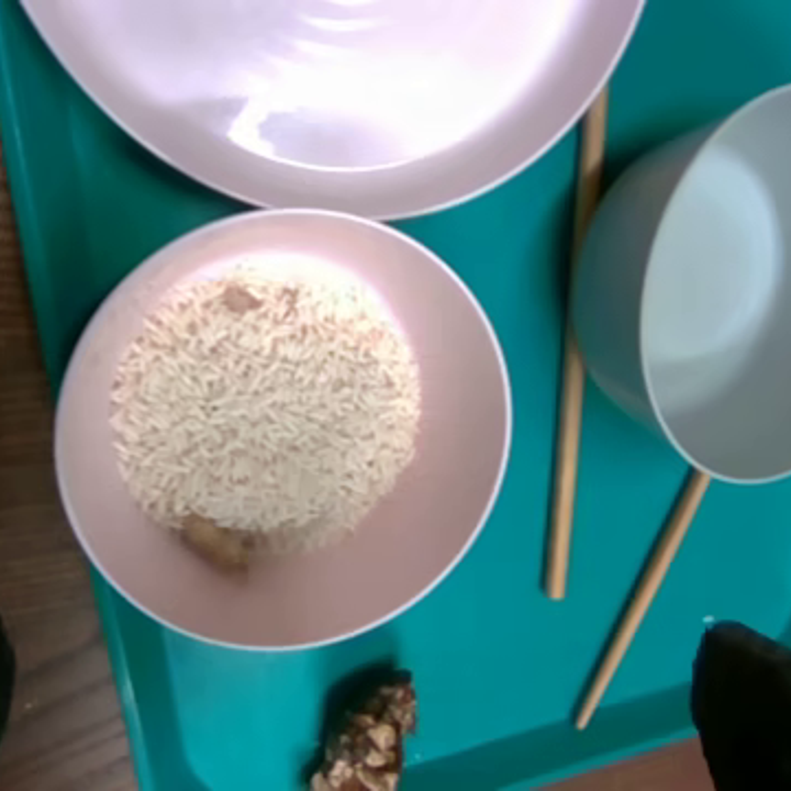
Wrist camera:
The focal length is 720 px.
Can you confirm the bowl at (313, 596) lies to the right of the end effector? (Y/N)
N
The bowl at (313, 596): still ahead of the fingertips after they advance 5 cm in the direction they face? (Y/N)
Y
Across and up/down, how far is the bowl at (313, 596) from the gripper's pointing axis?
1.2 cm to the left / 7.4 cm down
